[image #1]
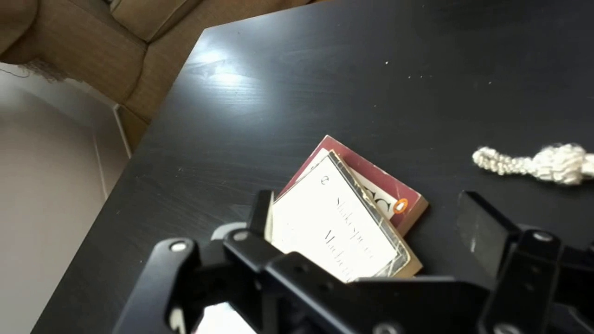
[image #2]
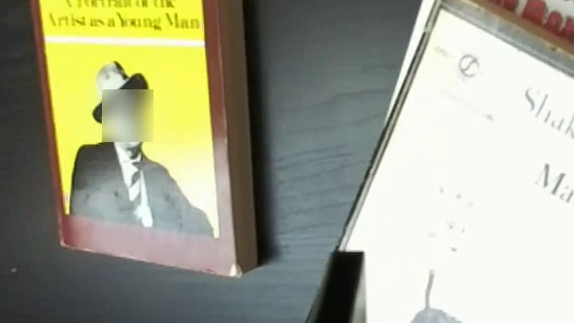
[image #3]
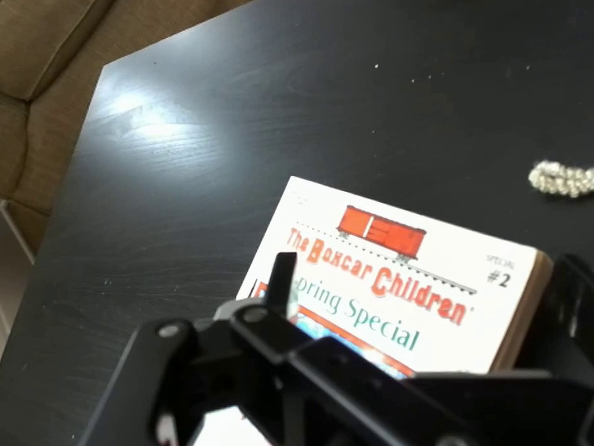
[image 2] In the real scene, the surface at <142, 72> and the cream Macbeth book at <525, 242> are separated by 179 millimeters, point to point.
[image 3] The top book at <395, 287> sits 184 millimeters from the camera.
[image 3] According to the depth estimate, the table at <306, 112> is 315 millimeters from the camera.
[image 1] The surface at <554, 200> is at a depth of 191 millimeters.
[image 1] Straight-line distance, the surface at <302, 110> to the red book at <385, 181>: 141 millimeters.
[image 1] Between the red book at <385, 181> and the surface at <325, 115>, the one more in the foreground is the red book at <385, 181>.
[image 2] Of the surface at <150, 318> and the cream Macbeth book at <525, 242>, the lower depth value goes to the cream Macbeth book at <525, 242>.
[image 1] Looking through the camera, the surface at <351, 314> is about 74 millimeters away.
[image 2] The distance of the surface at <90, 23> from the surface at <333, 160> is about 122 millimeters.
